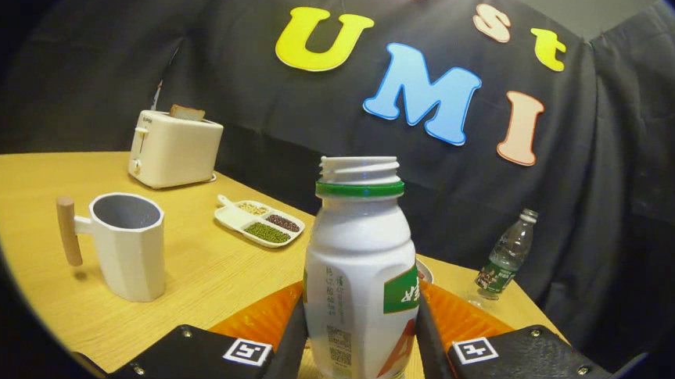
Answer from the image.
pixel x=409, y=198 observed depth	73.7cm.
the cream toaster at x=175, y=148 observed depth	43.5cm.
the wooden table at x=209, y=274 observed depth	26.2cm.
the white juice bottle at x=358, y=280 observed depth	9.3cm.
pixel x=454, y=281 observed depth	46.3cm.
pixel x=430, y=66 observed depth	67.1cm.
